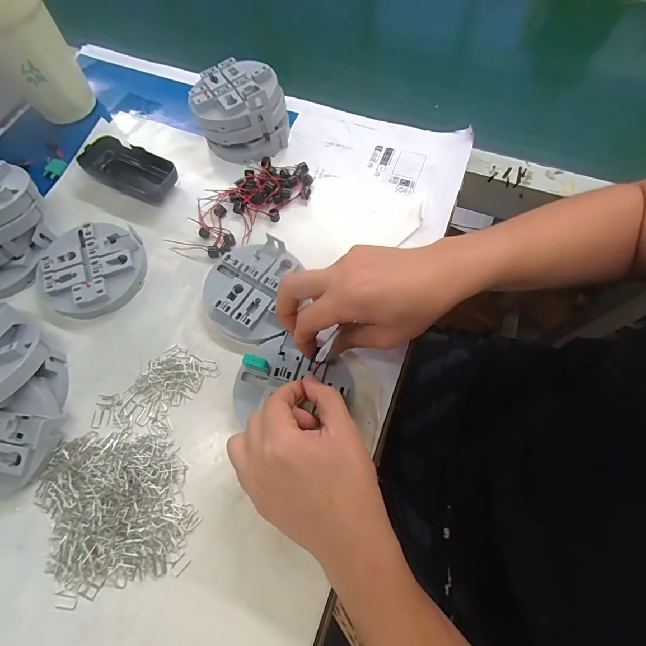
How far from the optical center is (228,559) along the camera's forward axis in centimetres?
27.8

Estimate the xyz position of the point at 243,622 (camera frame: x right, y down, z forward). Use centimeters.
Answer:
(-5.8, 22.1, 26.1)

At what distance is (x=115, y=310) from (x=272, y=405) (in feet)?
0.692

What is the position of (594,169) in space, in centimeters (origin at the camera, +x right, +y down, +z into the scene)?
(66.7, -37.6, 86.8)

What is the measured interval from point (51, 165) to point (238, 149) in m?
0.225

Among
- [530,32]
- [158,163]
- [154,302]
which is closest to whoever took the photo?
[154,302]

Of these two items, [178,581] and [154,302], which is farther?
[154,302]

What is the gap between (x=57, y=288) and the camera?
0.345 m

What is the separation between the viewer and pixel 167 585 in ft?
0.887

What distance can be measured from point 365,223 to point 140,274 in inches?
9.63

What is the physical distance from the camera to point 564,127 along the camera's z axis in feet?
2.691

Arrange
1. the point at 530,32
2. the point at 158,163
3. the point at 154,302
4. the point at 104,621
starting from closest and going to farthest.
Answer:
the point at 104,621
the point at 154,302
the point at 158,163
the point at 530,32

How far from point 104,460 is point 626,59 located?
1.018 m

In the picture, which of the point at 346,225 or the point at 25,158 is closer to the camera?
the point at 346,225

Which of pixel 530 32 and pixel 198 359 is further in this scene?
pixel 530 32

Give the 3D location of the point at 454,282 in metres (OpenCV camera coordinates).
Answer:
(0.097, -0.030, 0.261)

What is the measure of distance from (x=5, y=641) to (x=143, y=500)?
5.03 inches

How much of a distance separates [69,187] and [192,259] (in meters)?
0.186

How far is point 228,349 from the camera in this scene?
0.343m

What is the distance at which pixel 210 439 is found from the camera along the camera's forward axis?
1.029 feet

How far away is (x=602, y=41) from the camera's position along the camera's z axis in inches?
24.88

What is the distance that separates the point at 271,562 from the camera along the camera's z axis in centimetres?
27.6

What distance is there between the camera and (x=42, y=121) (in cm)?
45.2
